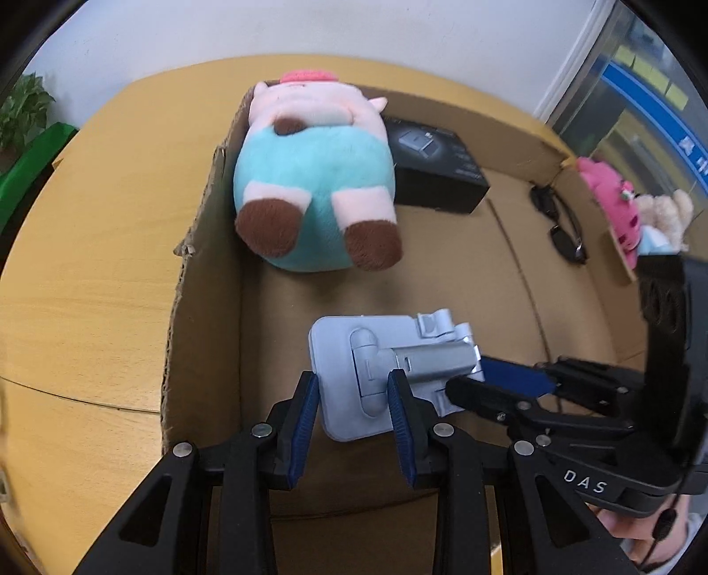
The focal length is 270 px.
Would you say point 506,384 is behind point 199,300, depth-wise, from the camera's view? yes
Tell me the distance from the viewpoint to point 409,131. roughly 22.3 cm
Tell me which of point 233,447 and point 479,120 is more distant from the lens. point 479,120
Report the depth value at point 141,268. roughly 17.1 cm
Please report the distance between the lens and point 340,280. roughly 19.1 cm
